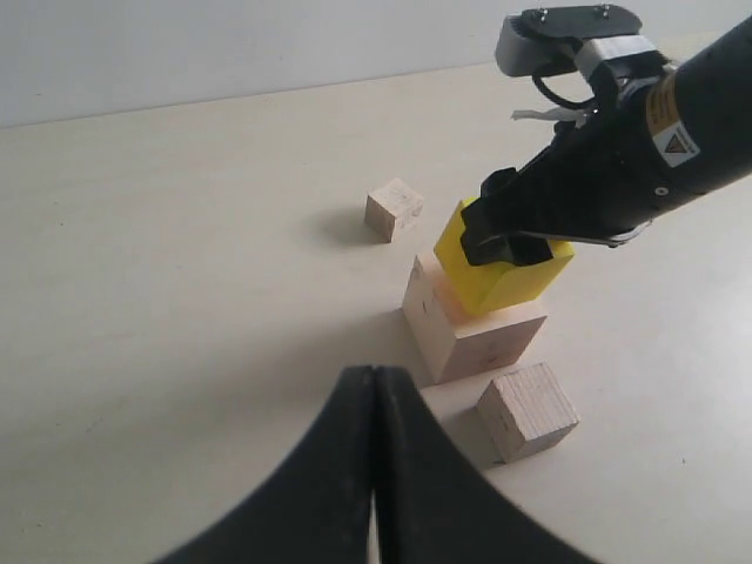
From the image, the width of the tiny pale wood cube at (525, 411) is estimated at 6.5 centimeters.
The camera depth at the tiny pale wood cube at (525, 411) is 41.2 centimeters.
A string stretched from the tiny pale wood cube at (525, 411) to the yellow cube at (491, 287) would measure 9.8 centimeters.
